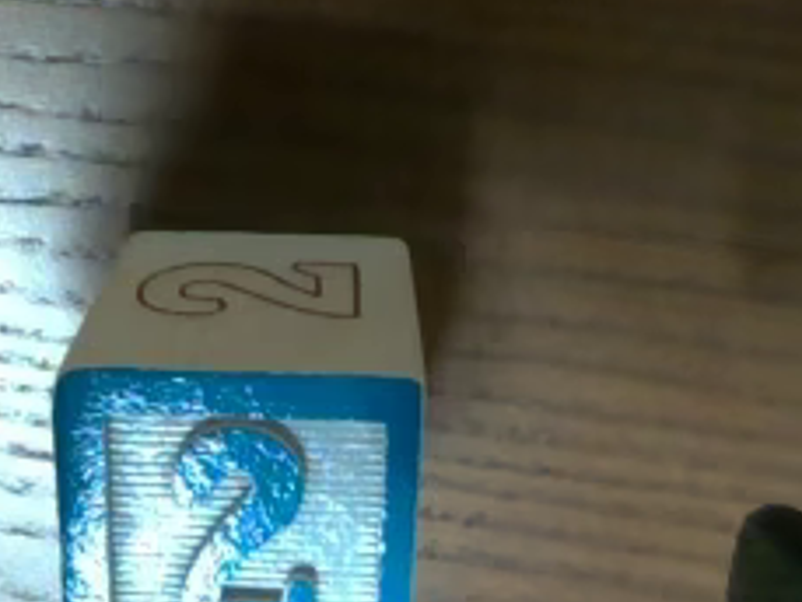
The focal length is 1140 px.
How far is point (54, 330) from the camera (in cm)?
12.1
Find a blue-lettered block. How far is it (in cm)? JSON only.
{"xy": [243, 376], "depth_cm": 8.8}
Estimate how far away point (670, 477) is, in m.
0.12
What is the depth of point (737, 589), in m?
0.10
